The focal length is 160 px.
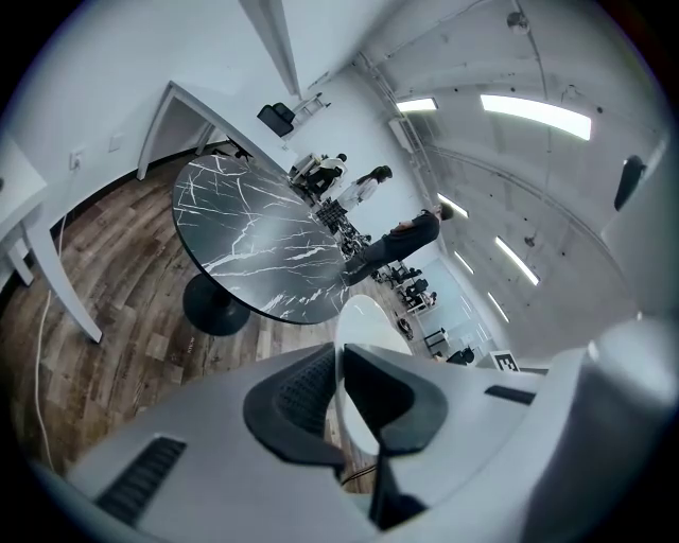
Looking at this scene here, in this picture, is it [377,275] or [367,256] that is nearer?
[367,256]

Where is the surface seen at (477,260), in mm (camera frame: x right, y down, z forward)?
(5290, -372, 5001)

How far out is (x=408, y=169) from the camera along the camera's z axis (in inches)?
167.40

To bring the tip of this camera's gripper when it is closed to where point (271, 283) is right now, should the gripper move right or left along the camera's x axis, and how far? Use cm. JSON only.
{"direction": "left", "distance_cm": 17.7}

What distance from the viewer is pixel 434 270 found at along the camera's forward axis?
6.089 meters

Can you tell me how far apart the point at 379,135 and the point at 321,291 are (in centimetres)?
493.2

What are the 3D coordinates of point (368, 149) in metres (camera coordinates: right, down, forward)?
(0.804, -3.332, 3.752)

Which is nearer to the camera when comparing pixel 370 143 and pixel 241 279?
pixel 241 279

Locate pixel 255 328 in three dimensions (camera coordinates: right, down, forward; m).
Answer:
(-0.561, 0.389, 0.964)

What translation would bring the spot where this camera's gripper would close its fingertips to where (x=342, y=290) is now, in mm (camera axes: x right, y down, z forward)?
(4, 32, 571)

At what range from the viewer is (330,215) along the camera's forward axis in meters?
2.466

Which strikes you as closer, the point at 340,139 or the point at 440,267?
the point at 340,139

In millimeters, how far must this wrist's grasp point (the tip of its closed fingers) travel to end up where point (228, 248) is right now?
353

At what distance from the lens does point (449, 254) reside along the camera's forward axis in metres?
6.016

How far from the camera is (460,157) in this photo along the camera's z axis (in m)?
2.618

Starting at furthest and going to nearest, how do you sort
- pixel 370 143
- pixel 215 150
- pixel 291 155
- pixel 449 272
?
pixel 449 272 > pixel 370 143 > pixel 215 150 > pixel 291 155

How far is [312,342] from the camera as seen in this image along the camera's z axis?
4.252 ft

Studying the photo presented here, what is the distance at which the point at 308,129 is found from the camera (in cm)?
319.9

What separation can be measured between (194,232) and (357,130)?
4803mm

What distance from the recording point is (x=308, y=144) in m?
3.439

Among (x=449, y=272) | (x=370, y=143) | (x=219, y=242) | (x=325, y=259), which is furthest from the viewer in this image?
(x=449, y=272)

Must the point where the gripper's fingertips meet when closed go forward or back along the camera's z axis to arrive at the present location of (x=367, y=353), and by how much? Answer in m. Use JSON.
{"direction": "back", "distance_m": 0.022}

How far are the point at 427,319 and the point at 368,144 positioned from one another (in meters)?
6.236

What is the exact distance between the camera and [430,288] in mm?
5951

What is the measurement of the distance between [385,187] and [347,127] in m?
2.036

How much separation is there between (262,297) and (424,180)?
5662 mm

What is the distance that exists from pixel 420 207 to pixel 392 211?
113.1 cm
